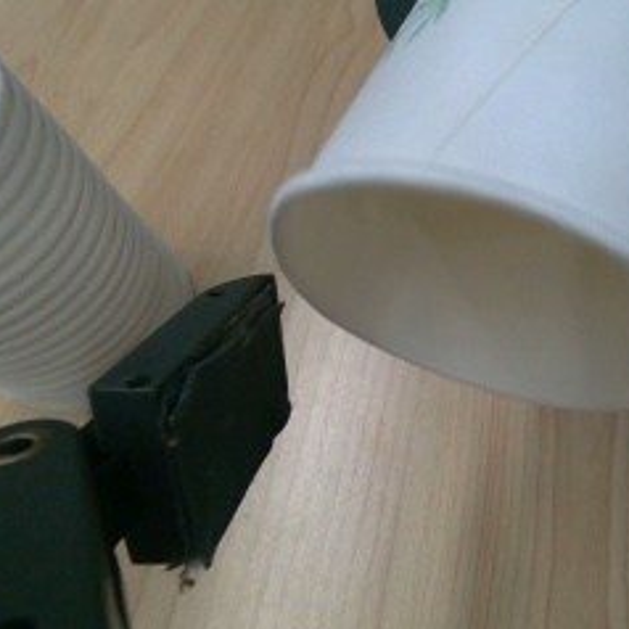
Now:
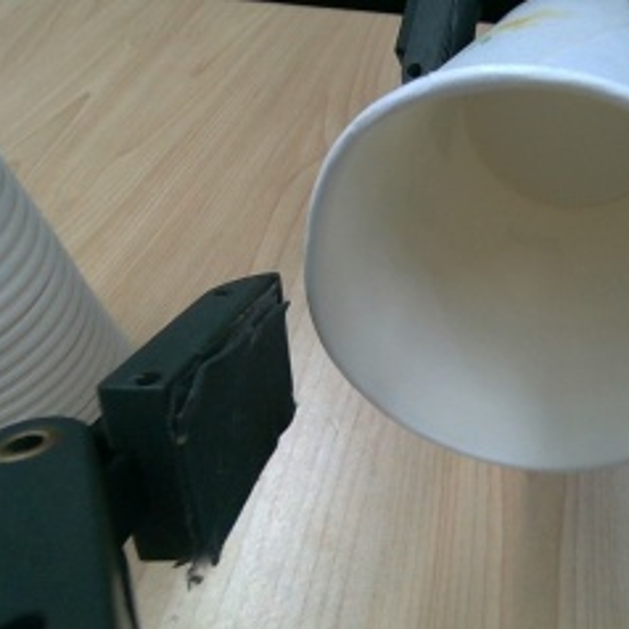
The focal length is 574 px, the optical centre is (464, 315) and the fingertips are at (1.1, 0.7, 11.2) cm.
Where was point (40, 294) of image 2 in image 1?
[74, 215]
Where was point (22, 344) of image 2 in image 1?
[65, 268]
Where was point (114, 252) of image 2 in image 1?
[146, 155]
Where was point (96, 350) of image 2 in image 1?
[140, 265]
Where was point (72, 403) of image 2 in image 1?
[123, 323]
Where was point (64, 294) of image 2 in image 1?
[99, 211]
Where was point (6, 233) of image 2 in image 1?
[27, 153]
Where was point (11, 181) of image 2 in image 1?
[22, 92]
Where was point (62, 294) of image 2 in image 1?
[96, 212]
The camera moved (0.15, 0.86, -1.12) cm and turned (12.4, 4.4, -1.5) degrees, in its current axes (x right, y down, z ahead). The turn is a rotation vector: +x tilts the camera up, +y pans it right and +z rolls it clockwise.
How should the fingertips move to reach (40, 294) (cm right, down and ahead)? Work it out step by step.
In image 1: (74, 215)
Lens distortion: small
With the camera's turn undone = (74, 215) rotated by (-12.4, -4.4, 1.5) degrees = (14, 327)
Parallax in y = 327 - 294 = 33 px
Pixels from centre = 327 - 315 = 12 px
Depth = (focal length × move down - pixels from centre × move ahead) / parallax = (574 × 0.86 - 12 × (-1.12)) / 33 = (493.64 - (-13.44)) / 33 = 507.08 / 33 = 15.4 cm
Right of the camera = (x - centre x) × depth / focal length = (40 - 464) × 15.4 / 574 = -11.4 cm
Down from the camera = (y - centre y) × depth / focal length = (294 - 315) × 15.4 / 574 = -0.6 cm
Offset = (right, down, depth) - fingertips = (-11.4, -0.6, 15.4) - (1.1, 0.7, 11.2) = (-12.5, -1.3, 4.2) cm
Between the fingers? no
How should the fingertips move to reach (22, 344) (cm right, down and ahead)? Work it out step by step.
In image 1: (65, 268)
Lens distortion: small
With the camera's turn undone = (65, 268) rotated by (-12.4, -4.4, 1.5) degrees = (-6, 382)
Parallax in y = 382 - 344 = 38 px
Pixels from centre = 382 - 315 = 67 px
Depth = (focal length × move down - pixels from centre × move ahead) / parallax = (574 × 0.86 - 67 × (-1.12)) / 38 = (493.64 - (-75.04)) / 38 = 568.68 / 38 = 15.0 cm
Right of the camera ≈ -11.7 cm
Down from the camera ≈ 0.8 cm
Offset = (right, down, depth) - fingertips = (-11.7, 0.8, 15.0) - (1.1, 0.7, 11.2) = (-12.8, 0.1, 3.8) cm
Between the fingers? no
